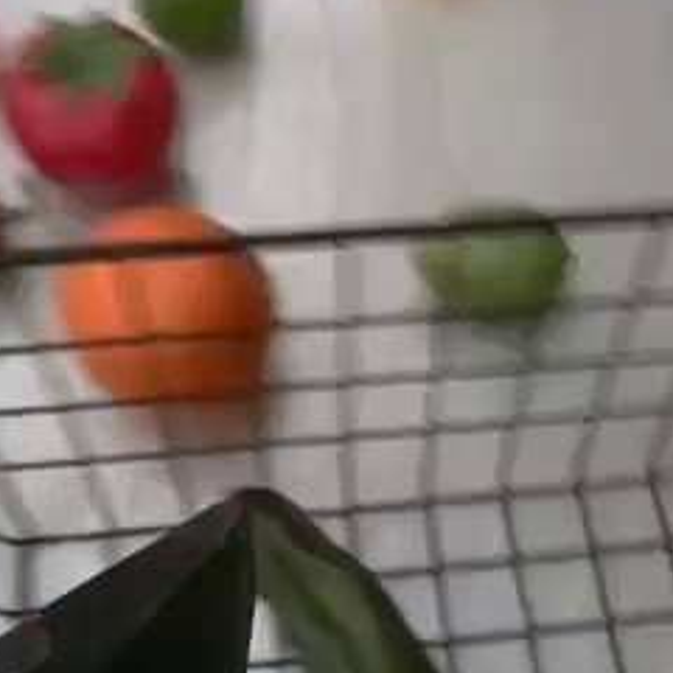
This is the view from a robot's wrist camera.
- width of the red tomato at (91, 102) in mm?
- Approximately 63 mm.
- Range to the red tomato at (91, 102) in mm?
- Approximately 333 mm.
